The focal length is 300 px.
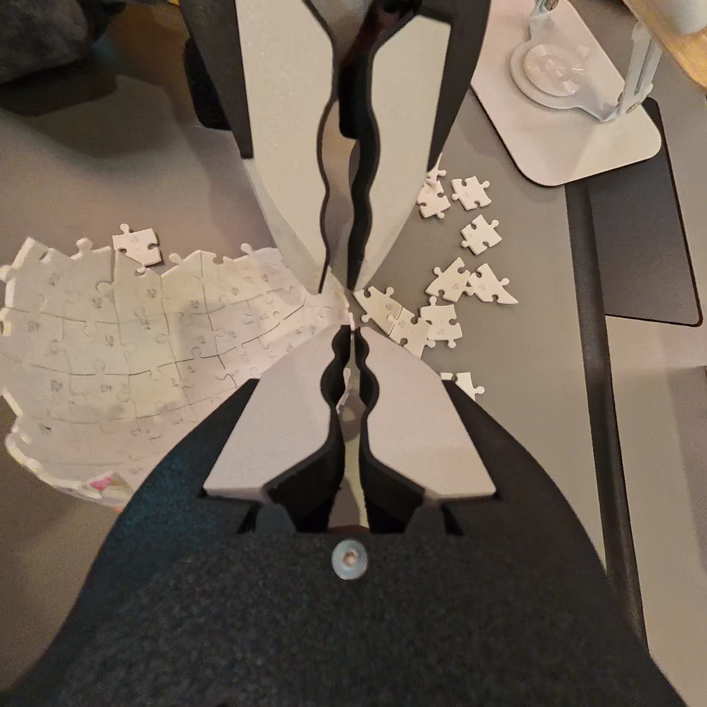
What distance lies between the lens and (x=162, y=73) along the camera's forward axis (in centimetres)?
24.8

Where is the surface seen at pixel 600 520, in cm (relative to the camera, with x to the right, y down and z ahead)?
(17.2, 11.7, 20.7)

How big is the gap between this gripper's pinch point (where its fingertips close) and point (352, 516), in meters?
0.124

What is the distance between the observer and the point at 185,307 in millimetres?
171

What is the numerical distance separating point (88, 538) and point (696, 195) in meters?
0.564

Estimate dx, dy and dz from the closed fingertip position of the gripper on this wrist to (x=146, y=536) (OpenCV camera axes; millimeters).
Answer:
(-38, 44, -88)

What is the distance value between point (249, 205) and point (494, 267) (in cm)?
20.3

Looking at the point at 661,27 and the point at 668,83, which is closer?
the point at 661,27

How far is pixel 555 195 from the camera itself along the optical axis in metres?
0.269

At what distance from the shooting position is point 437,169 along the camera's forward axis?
0.846 feet

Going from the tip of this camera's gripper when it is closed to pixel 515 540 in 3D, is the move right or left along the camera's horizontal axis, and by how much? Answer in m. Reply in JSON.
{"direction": "right", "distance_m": 0.031}

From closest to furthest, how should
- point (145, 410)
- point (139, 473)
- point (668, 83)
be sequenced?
point (139, 473), point (145, 410), point (668, 83)

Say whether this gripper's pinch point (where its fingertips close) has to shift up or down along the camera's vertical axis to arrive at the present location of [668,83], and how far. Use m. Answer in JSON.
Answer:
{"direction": "up", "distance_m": 0.282}

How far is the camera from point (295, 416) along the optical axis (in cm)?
8.1

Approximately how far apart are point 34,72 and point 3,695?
40.9 cm

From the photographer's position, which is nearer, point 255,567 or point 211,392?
point 255,567

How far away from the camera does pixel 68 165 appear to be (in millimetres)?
220

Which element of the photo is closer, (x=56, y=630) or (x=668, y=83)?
(x=56, y=630)

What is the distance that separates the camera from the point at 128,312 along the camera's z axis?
15.0cm

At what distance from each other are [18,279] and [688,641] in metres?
0.417

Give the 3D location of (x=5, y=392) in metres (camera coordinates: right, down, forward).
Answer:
(-0.121, 0.014, 0.103)

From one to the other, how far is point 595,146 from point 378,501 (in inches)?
15.19

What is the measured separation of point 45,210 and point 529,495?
323 millimetres

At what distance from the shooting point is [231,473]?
0.066m

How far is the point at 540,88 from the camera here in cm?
28.3

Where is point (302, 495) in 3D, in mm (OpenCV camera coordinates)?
(-12, 32, 68)

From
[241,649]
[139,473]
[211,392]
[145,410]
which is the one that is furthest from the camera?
[211,392]
